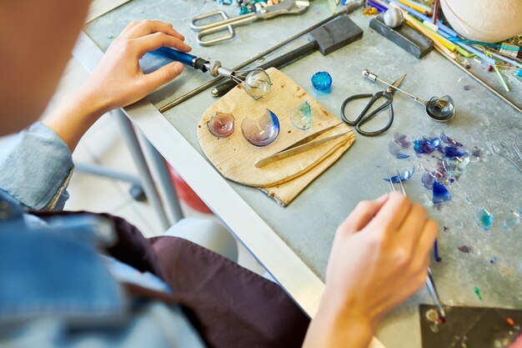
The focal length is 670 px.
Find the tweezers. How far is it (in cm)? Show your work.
Pixel: (301, 146)
Endpoints: (255, 165), (350, 129)
Size in the image = √((350 - 255)² + (165 - 129)²) = 102 px
True size ≈ 13.6 cm
Distance from the camera = focal length · true size / size in the image = 670 · 13.6 / 102 = 89.3 cm
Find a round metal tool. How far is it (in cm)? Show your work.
Pixel: (430, 105)
Endpoints: (363, 73), (454, 114)
Size in the image = √((454 - 363)² + (114 - 73)²) = 100 px
True size ≈ 13.9 cm
Distance from the camera = focal length · true size / size in the image = 670 · 13.9 / 100 = 93.1 cm
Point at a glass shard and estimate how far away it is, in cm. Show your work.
Pixel: (261, 128)
Endpoints: (243, 135), (278, 123)
Size in the image = √((278 - 243)² + (135 - 123)²) = 37 px
True size ≈ 5.1 cm
Distance from the camera = focal length · true size / size in the image = 670 · 5.1 / 37 = 92.4 cm
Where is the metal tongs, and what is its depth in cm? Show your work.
Pixel: (429, 274)
Endpoints: (388, 174), (443, 319)
Size in the image = √((443 - 388)² + (319 - 174)²) = 155 px
True size ≈ 18.2 cm
Distance from the camera = focal length · true size / size in the image = 670 · 18.2 / 155 = 78.7 cm
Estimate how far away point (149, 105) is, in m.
0.98
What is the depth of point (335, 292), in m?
0.77
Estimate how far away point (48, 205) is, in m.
0.92
